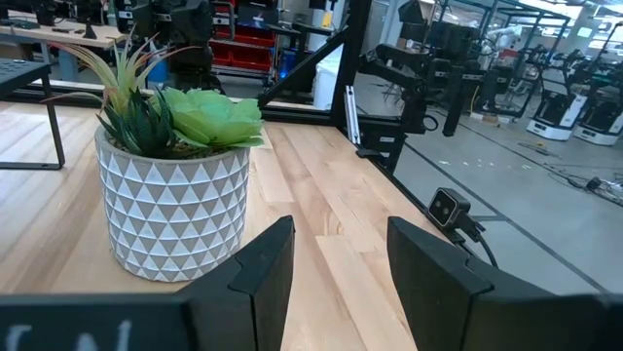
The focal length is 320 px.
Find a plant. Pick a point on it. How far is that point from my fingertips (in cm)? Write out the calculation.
Where the fingertips would meet: pixel (343, 233), depth: about 11.0 cm
Plant: pixel (217, 123), depth: about 25.2 cm
Forward = object depth - fingertip depth = 25.2 - 11.0 = 14.2 cm
Right of the fingertips: about -8.7 cm
Down from the fingertips: about -6.3 cm
Straight-line distance = sqrt(forward^2 + right^2 + down^2) = sqrt(14.2^2 + (-8.7)^2 + (-6.3)^2) = 17.8 cm
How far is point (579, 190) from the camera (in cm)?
327.0
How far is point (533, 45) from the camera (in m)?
3.483
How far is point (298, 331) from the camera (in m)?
0.273
